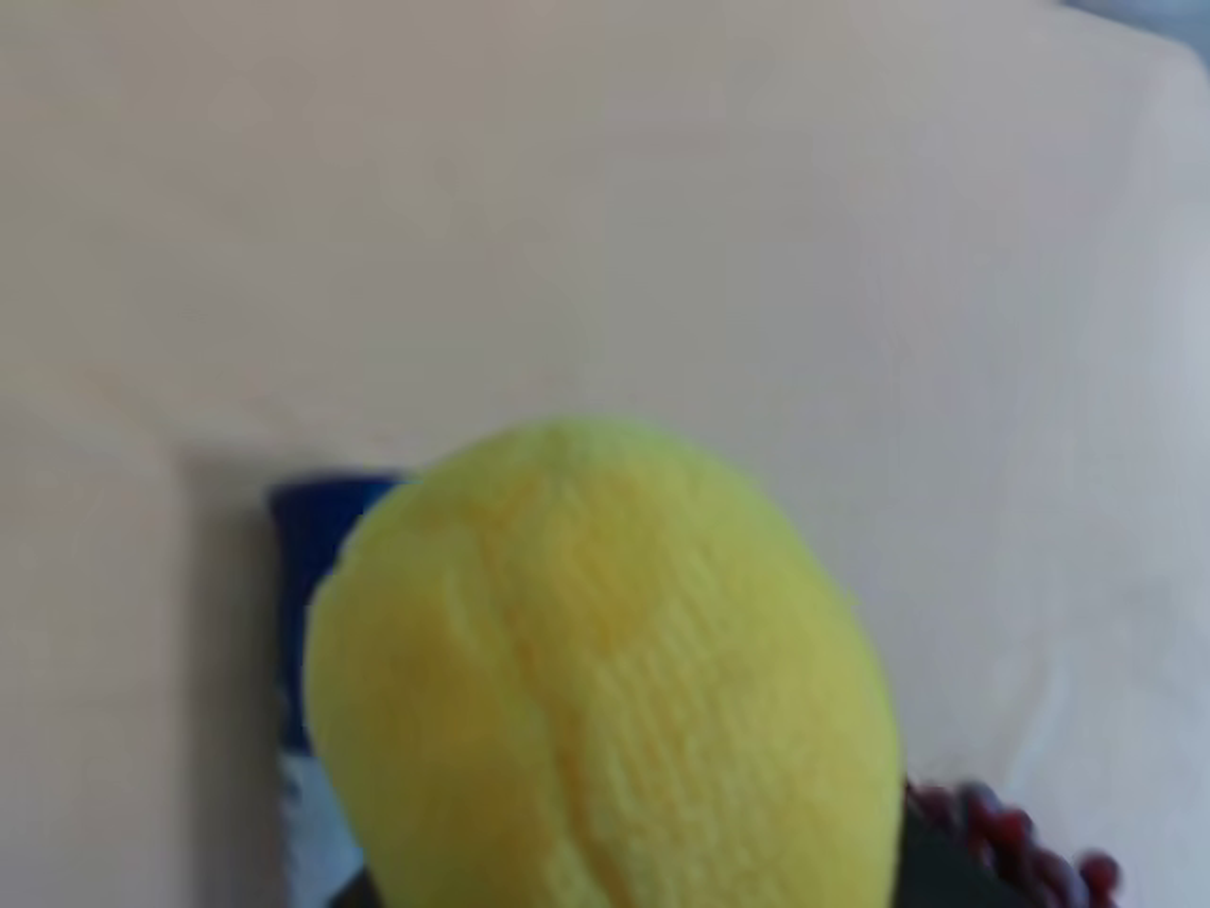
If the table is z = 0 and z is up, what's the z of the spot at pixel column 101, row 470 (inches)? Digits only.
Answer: 0.0
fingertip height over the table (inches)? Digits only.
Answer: 8.8
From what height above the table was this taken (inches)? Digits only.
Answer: 12.5
